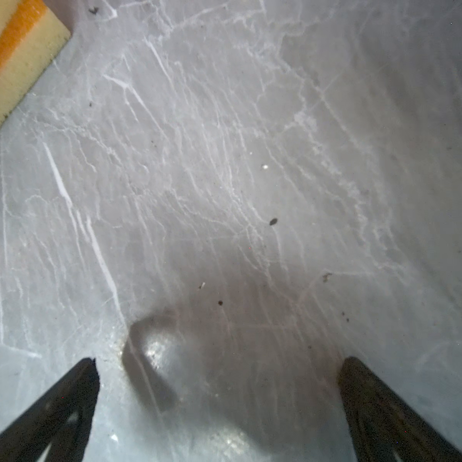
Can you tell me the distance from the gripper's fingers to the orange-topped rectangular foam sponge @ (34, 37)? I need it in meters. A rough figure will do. 0.15 m
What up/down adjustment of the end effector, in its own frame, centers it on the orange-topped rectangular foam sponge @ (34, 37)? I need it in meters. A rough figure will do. 0.10 m up
